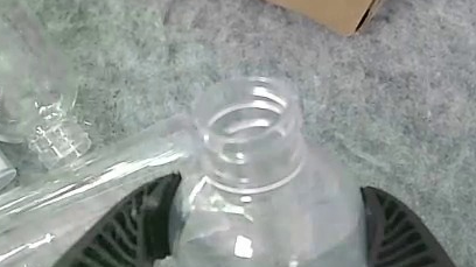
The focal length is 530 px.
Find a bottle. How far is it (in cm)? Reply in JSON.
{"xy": [270, 251], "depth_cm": 11.4}
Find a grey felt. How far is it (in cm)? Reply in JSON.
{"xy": [475, 103], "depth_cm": 22.3}
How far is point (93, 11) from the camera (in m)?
0.23
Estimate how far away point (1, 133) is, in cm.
21.9
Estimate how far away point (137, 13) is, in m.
0.23
